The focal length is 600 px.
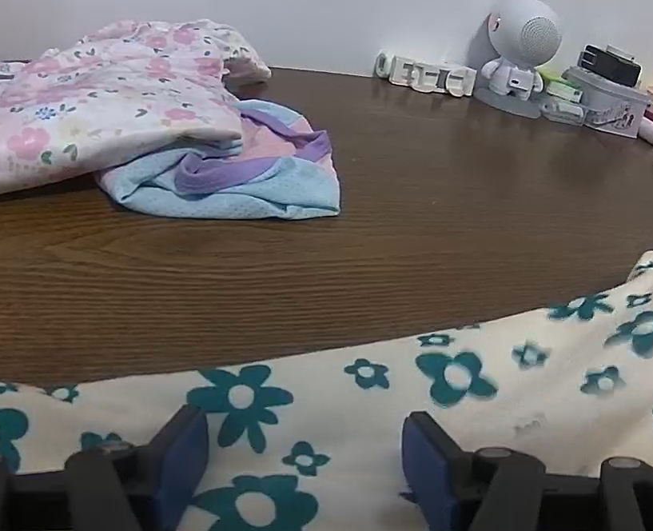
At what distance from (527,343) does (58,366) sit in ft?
0.529

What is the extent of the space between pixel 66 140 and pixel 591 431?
0.821 ft

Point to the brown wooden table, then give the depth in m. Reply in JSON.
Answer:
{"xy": [388, 202], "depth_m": 0.345}

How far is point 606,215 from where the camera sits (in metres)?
0.416

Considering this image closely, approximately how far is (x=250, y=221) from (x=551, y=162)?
1.052 ft

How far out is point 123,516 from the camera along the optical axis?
75mm

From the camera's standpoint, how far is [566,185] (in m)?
0.452

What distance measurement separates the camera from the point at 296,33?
0.587 meters

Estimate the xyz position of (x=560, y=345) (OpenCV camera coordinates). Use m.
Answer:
(0.084, 0.028, 0.201)

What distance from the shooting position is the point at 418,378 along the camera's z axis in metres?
0.183

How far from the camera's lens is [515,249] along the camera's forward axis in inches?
12.91

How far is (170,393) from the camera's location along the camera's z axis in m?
0.168

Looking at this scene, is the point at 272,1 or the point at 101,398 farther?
the point at 272,1

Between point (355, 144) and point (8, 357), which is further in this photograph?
point (355, 144)

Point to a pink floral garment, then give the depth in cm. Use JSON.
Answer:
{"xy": [84, 122], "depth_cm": 26.6}

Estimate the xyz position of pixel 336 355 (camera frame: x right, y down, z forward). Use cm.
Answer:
(0.3, 2.9, 18.8)

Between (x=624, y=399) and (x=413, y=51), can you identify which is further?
(x=413, y=51)

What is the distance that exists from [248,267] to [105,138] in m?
0.095

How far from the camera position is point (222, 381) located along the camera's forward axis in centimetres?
17.3
